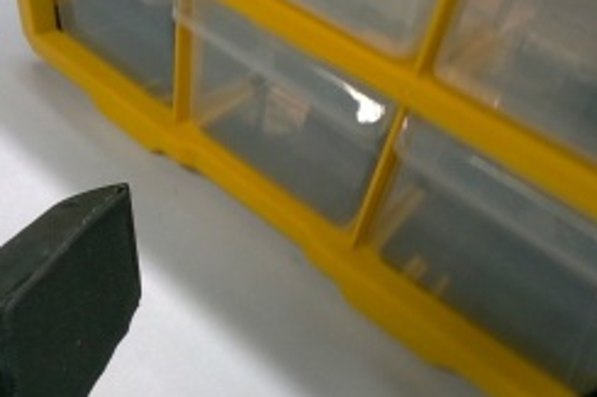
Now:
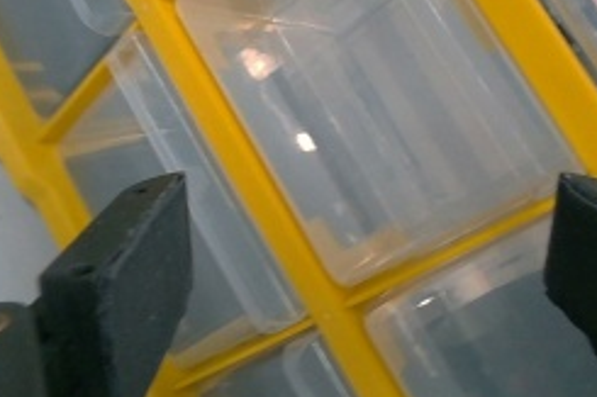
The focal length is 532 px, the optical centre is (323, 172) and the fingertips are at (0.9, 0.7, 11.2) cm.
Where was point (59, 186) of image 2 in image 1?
[204, 145]
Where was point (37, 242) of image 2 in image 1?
[212, 196]
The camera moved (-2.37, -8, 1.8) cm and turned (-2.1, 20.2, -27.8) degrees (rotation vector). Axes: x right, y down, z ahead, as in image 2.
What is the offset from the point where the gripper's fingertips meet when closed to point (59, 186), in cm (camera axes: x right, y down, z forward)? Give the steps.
In image 1: (204, 145)
Lens distortion: small
Corrected for the turn = (204, 145) rotated by (2.1, -20.2, 27.8) degrees = (25, 10)
Shift in y = 10 - 186 = -176 px
Pixels from centre = 10 - 172 = -162 px
Depth = (focal length * move down - pixels from centre * move ahead) / shift = (532 * (-8) - (-162) * 1.8) / (-176) = (-4256 - (-291.6)) / (-176) = -3964.4 / (-176) = 22.5 cm
Right of the camera = (x - centre x) * depth / focal length = (59 - 323) * 22.5 / 532 = -11.2 cm
Down from the camera = (y - centre y) * depth / focal length = (186 - 172) * 22.5 / 532 = 0.6 cm
From the fingertips = (right, down, depth) - fingertips = (-11.2, 0.6, 22.5) - (0.9, 0.7, 11.2) = (-12.1, -0.1, 11.3) cm
If I closed now, would that point be between the fingertips? no
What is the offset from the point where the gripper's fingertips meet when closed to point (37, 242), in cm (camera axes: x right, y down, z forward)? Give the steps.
In image 1: (212, 196)
Lens distortion: small
Corrected for the turn = (212, 196) rotated by (2.1, -20.2, 27.8) degrees = (6, 67)
Shift in y = 67 - 242 = -175 px
Pixels from centre = 67 - 172 = -105 px
Depth = (focal length * move down - pixels from centre * move ahead) / shift = (532 * (-8) - (-105) * 1.8) / (-175) = (-4256 - (-189)) / (-175) = -4067 / (-175) = 23.2 cm
Right of the camera = (x - centre x) * depth / focal length = (37 - 323) * 23.2 / 532 = -12.5 cm
Down from the camera = (y - centre y) * depth / focal length = (242 - 172) * 23.2 / 532 = 3.1 cm
From the fingertips = (right, down, depth) - fingertips = (-12.5, 3.1, 23.2) - (0.9, 0.7, 11.2) = (-13.4, 2.4, 12.0) cm
If I closed now, would that point be between the fingertips? no
